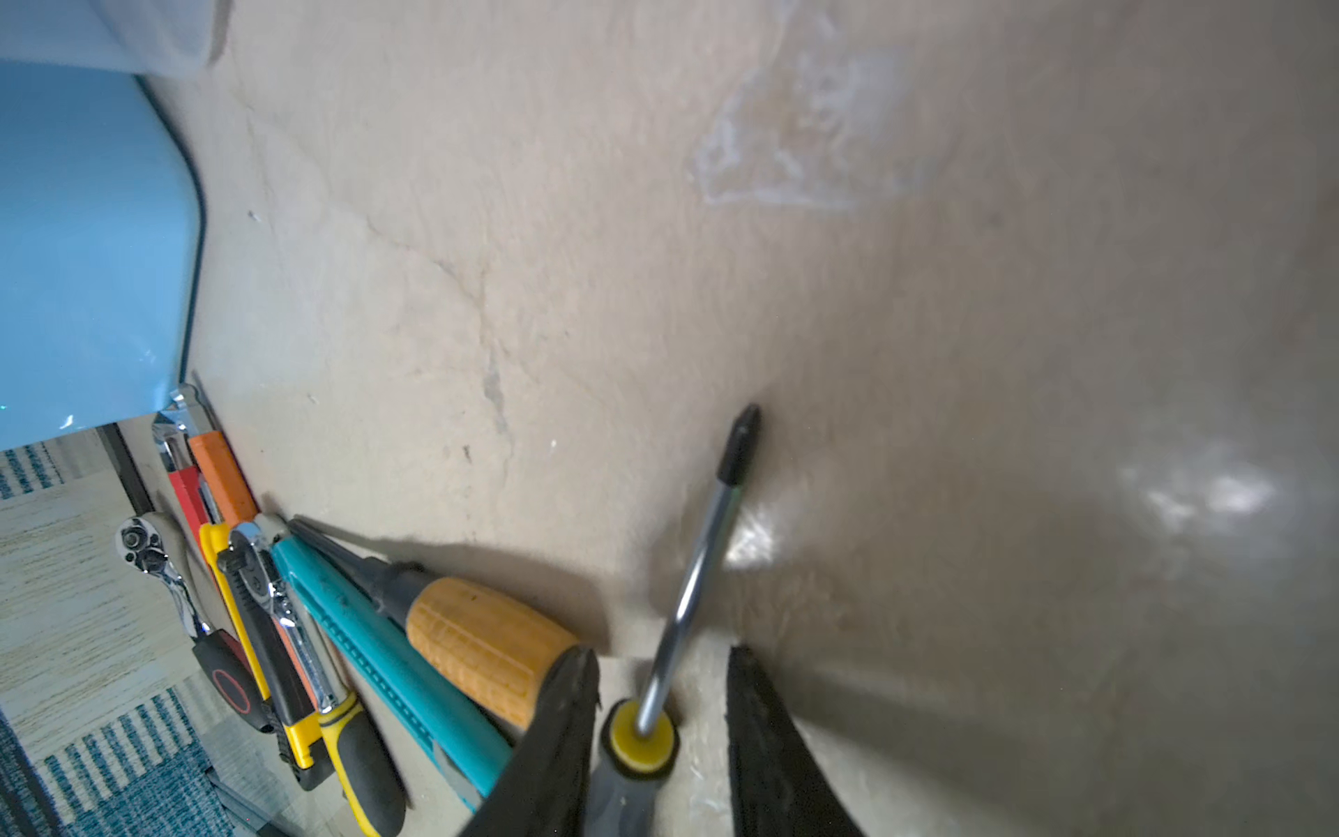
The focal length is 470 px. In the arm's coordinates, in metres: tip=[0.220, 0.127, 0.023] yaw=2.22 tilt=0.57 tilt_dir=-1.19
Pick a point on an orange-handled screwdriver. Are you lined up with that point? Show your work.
Orange-handled screwdriver: pixel (485, 646)
Where the gripper would land: (669, 664)
Gap right in the image: about -0.042 m
Gap up in the image: about -0.006 m (measured parallel to the ground, though from here the point appears above the landing spot)
Image right, in the arm's axes = (cos(yaw), sin(yaw)) = (cos(2.22), sin(2.22)) = (-0.605, 0.797)
Image up, in the arm's axes = (-sin(yaw), cos(yaw)) = (-0.797, -0.605)
Move = gap right * image right + gap up * image up = -0.042 * (-0.605, 0.797) + (-0.006) * (-0.797, -0.605) = (0.030, -0.030) m
Goal = tip + move = (0.220, 0.127) + (0.030, -0.030) = (0.250, 0.097) m
Length of the move = sqrt(0.030^2 + (-0.030)^2) = 0.042 m
Lined up (within 0.02 m)? 0.042 >= 0.02, so no
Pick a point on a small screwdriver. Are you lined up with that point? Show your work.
Small screwdriver: pixel (699, 552)
Where the gripper would land: (669, 664)
Gap right in the image: about 0.005 m
Gap up in the image: about 0.025 m
Image right, in the arm's axes = (cos(yaw), sin(yaw)) = (cos(2.22), sin(2.22)) = (-0.605, 0.797)
Image up, in the arm's axes = (-sin(yaw), cos(yaw)) = (-0.797, -0.605)
Move = gap right * image right + gap up * image up = 0.005 * (-0.605, 0.797) + 0.025 * (-0.797, -0.605) = (-0.023, -0.011) m
Goal = tip + move = (0.220, 0.127) + (-0.023, -0.011) = (0.197, 0.116) m
Length of the move = sqrt((-0.023)^2 + (-0.011)^2) = 0.025 m
Lined up (within 0.02 m)? 0.025 >= 0.02, so no
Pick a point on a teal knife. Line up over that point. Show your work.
Teal knife: pixel (391, 653)
Where the gripper would land: (669, 664)
Gap right in the image: about -0.105 m
Gap up in the image: about -0.046 m (measured parallel to the ground, though from here the point appears above the landing spot)
Image right, in the arm's axes = (cos(yaw), sin(yaw)) = (cos(2.22), sin(2.22)) = (-0.605, 0.797)
Image up, in the arm's axes = (-sin(yaw), cos(yaw)) = (-0.797, -0.605)
Move = gap right * image right + gap up * image up = -0.105 * (-0.605, 0.797) + (-0.046) * (-0.797, -0.605) = (0.100, -0.056) m
Goal = tip + move = (0.220, 0.127) + (0.100, -0.056) = (0.320, 0.071) m
Length of the move = sqrt(0.100^2 + (-0.056)^2) = 0.115 m
Lined up before the move (within 0.02 m)? 0.115 >= 0.02, so no
